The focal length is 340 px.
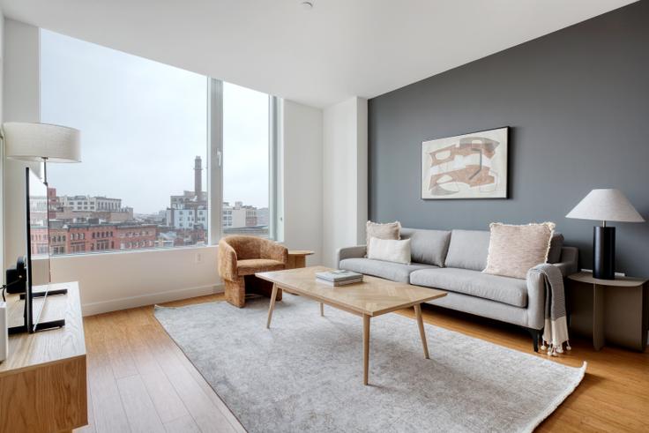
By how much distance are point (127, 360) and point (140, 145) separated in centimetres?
242

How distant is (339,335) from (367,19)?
267 cm

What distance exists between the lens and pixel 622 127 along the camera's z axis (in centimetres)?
275

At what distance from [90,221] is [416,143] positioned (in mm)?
3824

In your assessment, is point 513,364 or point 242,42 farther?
point 242,42

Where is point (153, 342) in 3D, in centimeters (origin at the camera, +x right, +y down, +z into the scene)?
(-134, 99, 264)

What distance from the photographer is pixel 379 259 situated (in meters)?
3.91

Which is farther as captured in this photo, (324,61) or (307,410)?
(324,61)

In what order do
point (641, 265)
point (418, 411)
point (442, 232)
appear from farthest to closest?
1. point (442, 232)
2. point (641, 265)
3. point (418, 411)

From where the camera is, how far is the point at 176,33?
307cm

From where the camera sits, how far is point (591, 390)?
196 cm

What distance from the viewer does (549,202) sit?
3.16 meters

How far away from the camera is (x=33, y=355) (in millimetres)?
1220

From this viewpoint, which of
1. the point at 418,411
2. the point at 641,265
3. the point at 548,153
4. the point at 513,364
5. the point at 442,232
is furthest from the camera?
the point at 442,232

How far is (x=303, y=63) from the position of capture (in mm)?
3703

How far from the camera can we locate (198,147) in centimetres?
420

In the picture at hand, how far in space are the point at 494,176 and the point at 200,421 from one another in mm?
3346

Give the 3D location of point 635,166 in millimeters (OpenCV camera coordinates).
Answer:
(2487, -402, 2684)

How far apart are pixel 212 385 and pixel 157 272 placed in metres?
2.19

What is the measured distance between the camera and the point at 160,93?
12.9ft

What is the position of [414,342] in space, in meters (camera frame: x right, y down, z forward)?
(0.70, 0.98, 2.61)

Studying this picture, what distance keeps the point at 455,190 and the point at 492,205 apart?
44cm

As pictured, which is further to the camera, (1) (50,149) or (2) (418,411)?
(1) (50,149)
